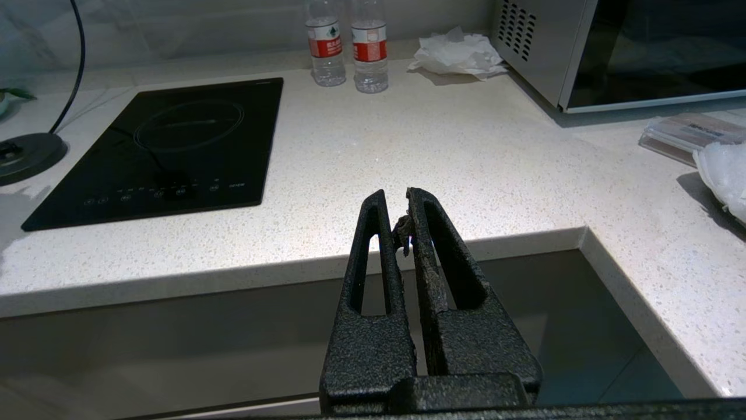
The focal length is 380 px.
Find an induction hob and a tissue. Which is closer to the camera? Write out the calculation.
Induction hob: pixel (177, 159), depth ≈ 59.5 cm
Tissue: pixel (451, 53), depth ≈ 79.6 cm
Compare the depths: 59.5 < 79.6
Closer to the camera: induction hob
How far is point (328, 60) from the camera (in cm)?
75.0
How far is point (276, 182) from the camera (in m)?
0.540
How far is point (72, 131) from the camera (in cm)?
70.0
